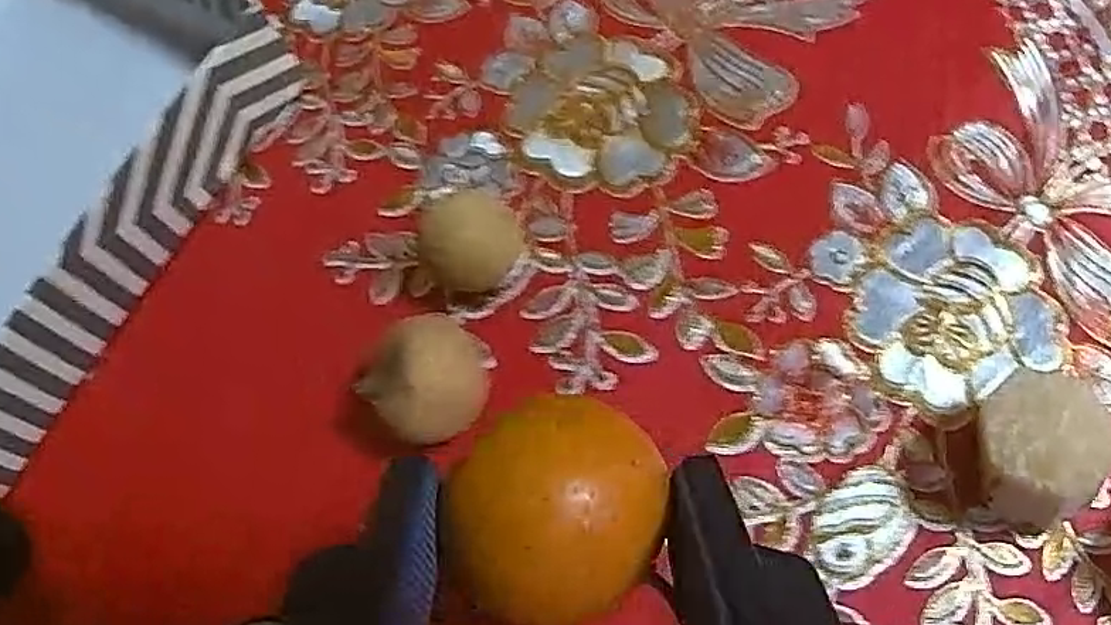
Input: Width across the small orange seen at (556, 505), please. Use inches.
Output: 1.1 in
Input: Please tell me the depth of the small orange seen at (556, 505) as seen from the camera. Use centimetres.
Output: 10.6 cm
